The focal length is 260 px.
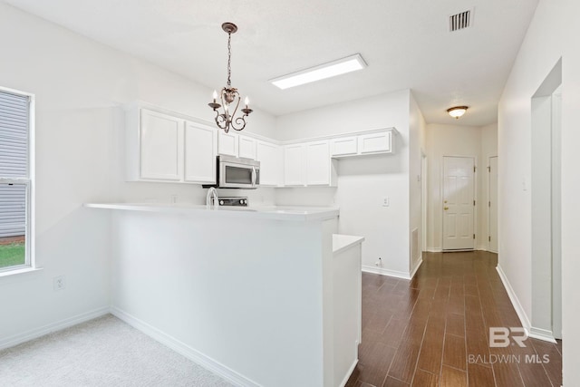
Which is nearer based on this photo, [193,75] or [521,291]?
[521,291]

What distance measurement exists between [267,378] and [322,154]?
3479 millimetres

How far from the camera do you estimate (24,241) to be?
93.0 inches

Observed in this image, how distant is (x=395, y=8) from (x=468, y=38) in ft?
3.28

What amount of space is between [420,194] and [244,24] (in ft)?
14.5

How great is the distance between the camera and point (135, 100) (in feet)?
9.94

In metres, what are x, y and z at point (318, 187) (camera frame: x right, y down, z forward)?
(0.52, -0.12, 4.80)

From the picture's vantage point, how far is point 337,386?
5.32ft

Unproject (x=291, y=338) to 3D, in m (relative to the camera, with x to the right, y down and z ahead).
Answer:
(0.01, 0.82, 1.49)

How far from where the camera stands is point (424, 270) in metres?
4.38

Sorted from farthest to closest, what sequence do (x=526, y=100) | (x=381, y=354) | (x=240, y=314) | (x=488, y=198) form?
(x=488, y=198)
(x=526, y=100)
(x=381, y=354)
(x=240, y=314)

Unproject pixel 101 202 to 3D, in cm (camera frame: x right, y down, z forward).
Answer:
(-199, 10, 277)

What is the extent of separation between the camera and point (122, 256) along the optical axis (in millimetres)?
2658

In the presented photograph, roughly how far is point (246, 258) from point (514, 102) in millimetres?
3606

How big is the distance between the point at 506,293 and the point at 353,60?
345cm

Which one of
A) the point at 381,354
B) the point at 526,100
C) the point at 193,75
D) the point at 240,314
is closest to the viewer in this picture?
the point at 240,314

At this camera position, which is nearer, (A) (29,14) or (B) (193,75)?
(A) (29,14)

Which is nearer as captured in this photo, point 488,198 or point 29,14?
point 29,14

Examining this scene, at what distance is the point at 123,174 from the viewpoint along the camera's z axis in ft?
9.61

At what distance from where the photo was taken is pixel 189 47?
289 centimetres

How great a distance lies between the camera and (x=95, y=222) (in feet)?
9.04

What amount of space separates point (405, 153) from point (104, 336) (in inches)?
167

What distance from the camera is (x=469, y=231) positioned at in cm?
598
